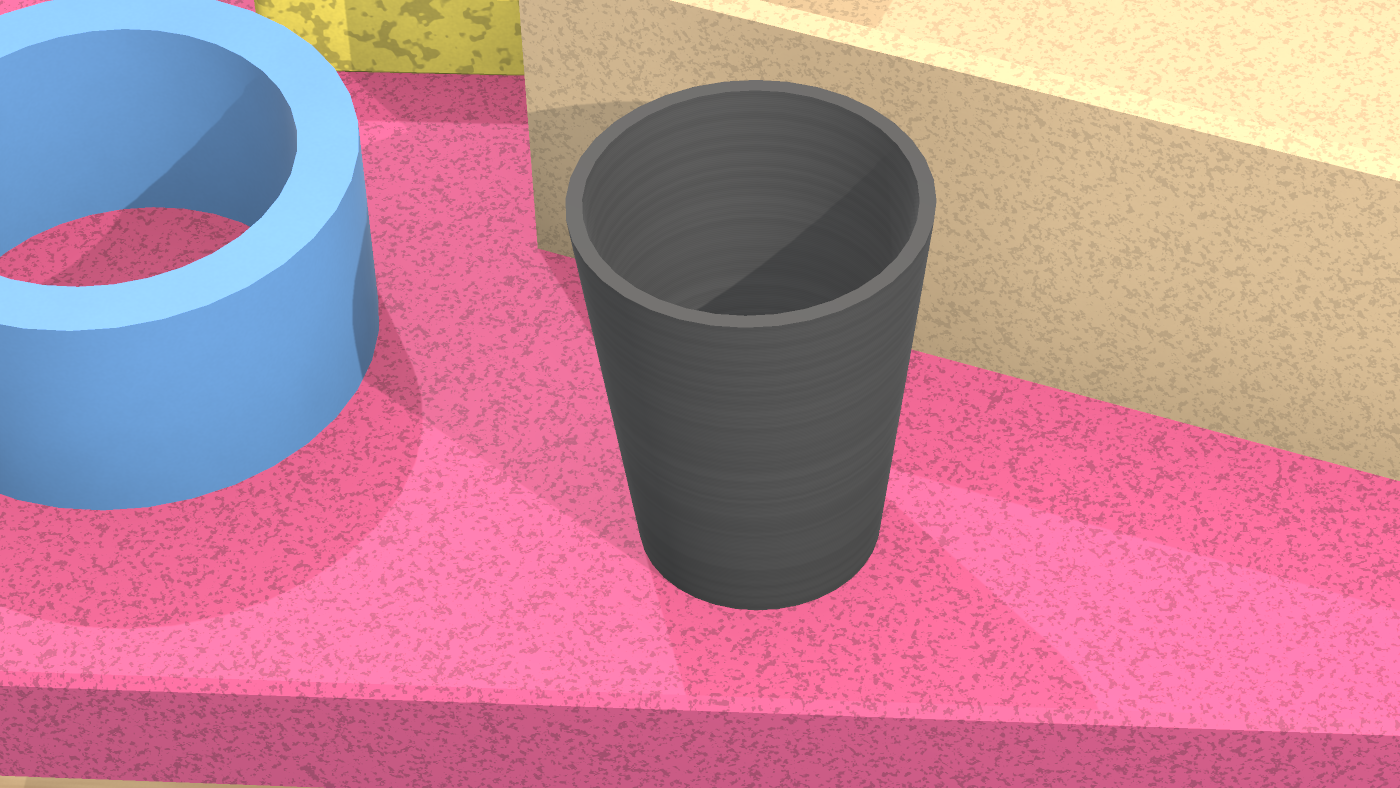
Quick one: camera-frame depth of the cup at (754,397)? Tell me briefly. Close to 74.4 cm.
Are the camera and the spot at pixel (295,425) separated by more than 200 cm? No
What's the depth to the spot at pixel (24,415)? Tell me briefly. Looks like 80.2 cm.
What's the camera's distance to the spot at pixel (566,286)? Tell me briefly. I'd estimate 85.9 cm.
